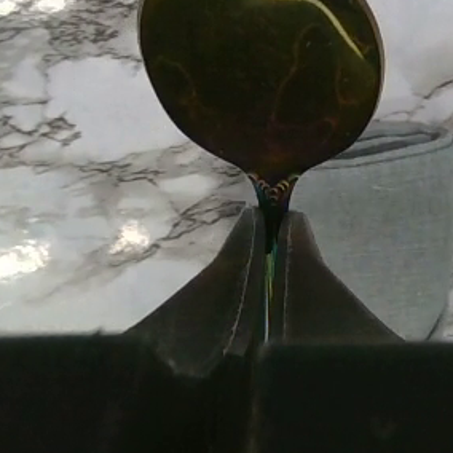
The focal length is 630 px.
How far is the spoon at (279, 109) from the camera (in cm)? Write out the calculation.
True size: about 3.9 cm
Opposite edges: (199, 145), (382, 65)
Apparent size = sqrt((382 - 199)^2 + (145 - 65)^2) = 200 px
Depth = focal length * true size / apparent size = 630 * 3.9 / 200 = 12.3 cm
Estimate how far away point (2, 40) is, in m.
0.228
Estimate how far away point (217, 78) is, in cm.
12.0
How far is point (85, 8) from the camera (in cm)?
23.3
